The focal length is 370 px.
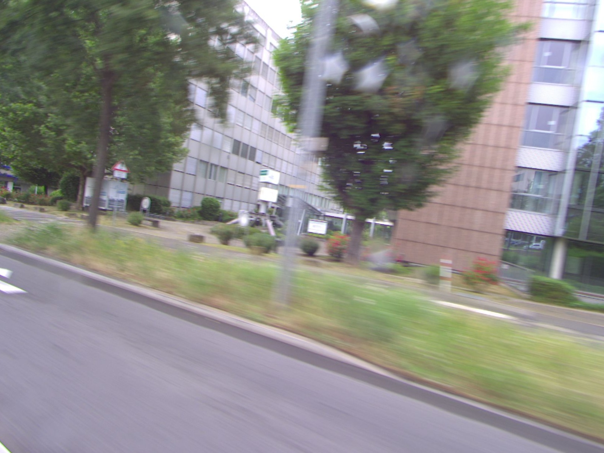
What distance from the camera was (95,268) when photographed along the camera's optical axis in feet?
26.4

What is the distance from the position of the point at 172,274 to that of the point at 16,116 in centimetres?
2206

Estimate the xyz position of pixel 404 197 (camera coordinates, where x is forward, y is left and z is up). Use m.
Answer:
(14.54, -4.05, 1.09)

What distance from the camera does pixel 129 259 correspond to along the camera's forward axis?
28.0 feet

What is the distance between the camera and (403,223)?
73.3 feet

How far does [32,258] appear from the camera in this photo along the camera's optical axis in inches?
362

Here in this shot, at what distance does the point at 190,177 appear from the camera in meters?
38.0

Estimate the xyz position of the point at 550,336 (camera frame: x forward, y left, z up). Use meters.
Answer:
(5.62, -3.88, -1.66)

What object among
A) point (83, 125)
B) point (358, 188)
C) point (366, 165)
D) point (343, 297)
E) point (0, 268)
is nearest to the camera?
point (343, 297)

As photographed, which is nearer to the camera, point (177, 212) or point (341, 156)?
point (341, 156)

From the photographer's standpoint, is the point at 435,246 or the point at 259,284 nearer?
the point at 259,284

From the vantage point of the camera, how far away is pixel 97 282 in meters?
7.38

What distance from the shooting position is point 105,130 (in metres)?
11.0

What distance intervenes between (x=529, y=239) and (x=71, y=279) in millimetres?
23361

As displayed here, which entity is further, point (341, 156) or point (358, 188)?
point (358, 188)

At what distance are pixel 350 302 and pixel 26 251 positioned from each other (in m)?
8.42

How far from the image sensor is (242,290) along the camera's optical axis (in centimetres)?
649

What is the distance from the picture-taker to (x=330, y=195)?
16346mm

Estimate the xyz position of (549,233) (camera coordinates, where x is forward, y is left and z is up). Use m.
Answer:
(20.86, -14.26, -0.39)

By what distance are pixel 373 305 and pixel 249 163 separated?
138ft

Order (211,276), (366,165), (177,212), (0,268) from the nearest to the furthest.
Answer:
(211,276) < (0,268) < (366,165) < (177,212)

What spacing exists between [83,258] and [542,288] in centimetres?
1706

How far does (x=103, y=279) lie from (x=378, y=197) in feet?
32.7
